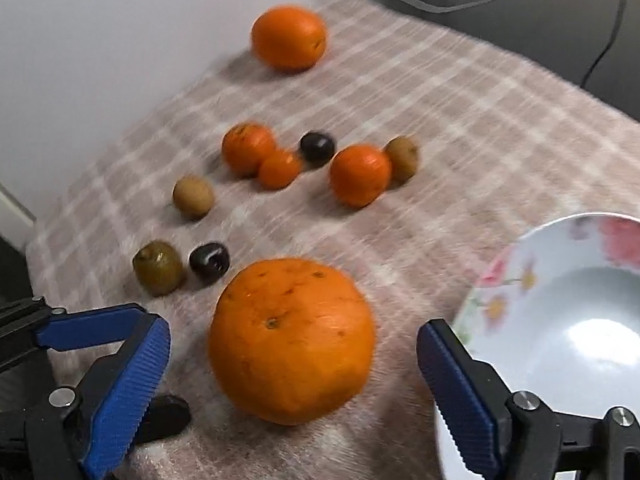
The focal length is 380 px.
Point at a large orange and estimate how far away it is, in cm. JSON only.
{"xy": [292, 334], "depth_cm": 13.7}
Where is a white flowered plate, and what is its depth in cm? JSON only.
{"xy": [596, 314], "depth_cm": 14.3}
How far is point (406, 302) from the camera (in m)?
0.188
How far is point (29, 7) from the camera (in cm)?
24.3
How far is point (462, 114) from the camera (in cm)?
25.5
